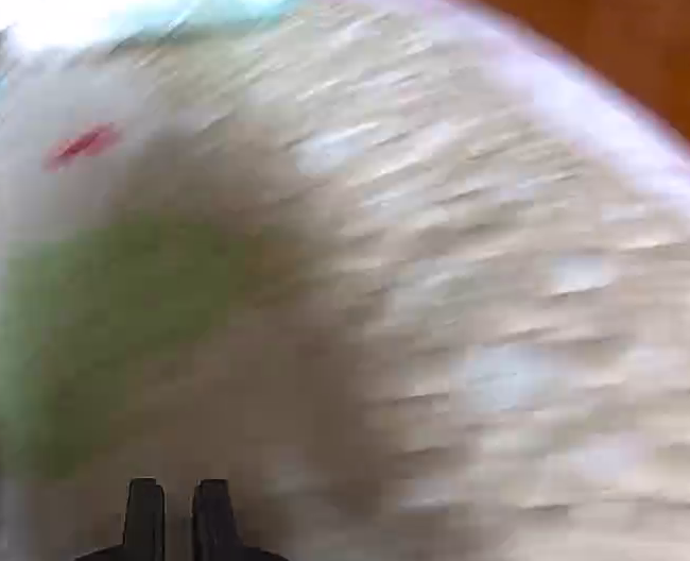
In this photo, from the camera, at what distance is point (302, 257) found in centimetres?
16.5

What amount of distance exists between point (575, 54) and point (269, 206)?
1.089 meters

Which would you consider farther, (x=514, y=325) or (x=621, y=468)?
(x=514, y=325)

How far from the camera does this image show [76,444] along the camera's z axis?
14.1 centimetres

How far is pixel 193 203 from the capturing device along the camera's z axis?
0.184m

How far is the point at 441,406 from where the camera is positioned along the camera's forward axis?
5.14 inches

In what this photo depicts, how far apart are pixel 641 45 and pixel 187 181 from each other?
1.141 m

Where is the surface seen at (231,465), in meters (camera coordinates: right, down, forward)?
(-0.023, 0.039, 0.131)

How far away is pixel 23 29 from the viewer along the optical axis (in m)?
0.239

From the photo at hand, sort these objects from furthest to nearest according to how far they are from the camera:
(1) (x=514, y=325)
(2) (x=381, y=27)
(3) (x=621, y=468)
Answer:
(2) (x=381, y=27) > (1) (x=514, y=325) > (3) (x=621, y=468)

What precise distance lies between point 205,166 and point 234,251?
0.122 feet

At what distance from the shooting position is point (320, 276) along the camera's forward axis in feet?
0.524

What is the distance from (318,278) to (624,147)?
0.092m

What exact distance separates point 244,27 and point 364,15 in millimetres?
45

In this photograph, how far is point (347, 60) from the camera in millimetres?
210

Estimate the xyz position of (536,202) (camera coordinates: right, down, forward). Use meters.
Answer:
(0.049, -0.020, 0.160)

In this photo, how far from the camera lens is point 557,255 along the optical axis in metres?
0.148

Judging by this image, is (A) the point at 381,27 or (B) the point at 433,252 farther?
(A) the point at 381,27

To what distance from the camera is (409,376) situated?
137 millimetres

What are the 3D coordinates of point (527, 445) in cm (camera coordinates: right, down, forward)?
(3.6, 3.1, 12.1)

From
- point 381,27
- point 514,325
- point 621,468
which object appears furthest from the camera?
point 381,27

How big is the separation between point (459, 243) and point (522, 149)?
1.45 inches

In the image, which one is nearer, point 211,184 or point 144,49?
point 211,184
